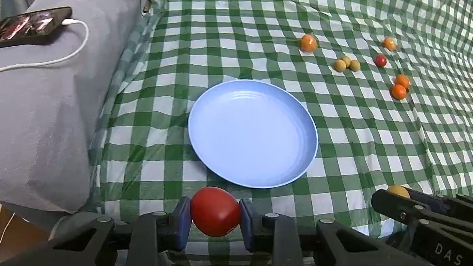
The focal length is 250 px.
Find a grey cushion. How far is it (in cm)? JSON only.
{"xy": [36, 105], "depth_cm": 22.6}
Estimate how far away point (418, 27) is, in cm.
59.7
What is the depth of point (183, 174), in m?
0.34
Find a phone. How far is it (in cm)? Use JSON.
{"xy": [27, 27], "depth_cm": 25.2}
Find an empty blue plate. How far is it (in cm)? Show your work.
Location: (252, 133)
Edges: (194, 104), (311, 163)
Size in pixels = sqrt((311 - 194)**2 + (163 - 104)**2) = 131 px
True size ~ 19.3 cm
Depth = focal length * true size / size in pixels = 250 * 19.3 / 131 = 36.8 cm
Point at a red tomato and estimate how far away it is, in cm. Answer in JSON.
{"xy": [216, 216], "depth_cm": 12.9}
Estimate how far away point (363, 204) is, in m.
0.33
